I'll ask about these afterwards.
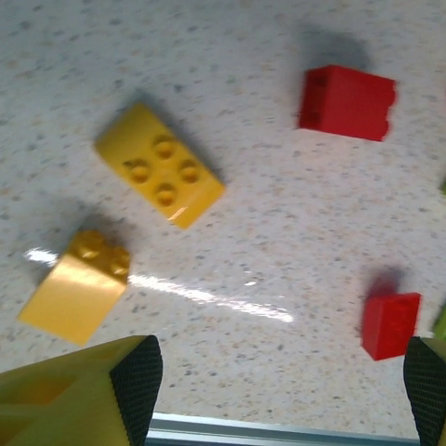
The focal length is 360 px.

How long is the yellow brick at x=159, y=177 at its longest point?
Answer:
Around 6.0 cm, longest side.
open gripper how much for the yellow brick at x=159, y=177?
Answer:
3.1 cm wide.
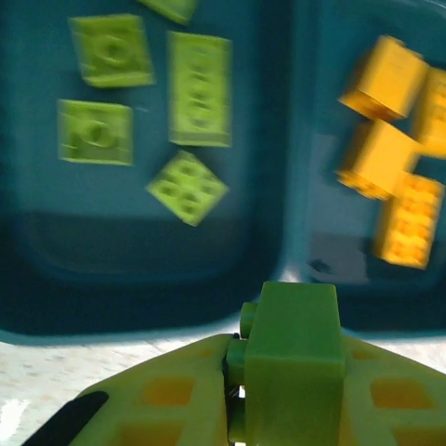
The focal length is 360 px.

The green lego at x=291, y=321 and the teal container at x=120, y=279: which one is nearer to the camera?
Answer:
That's the green lego.
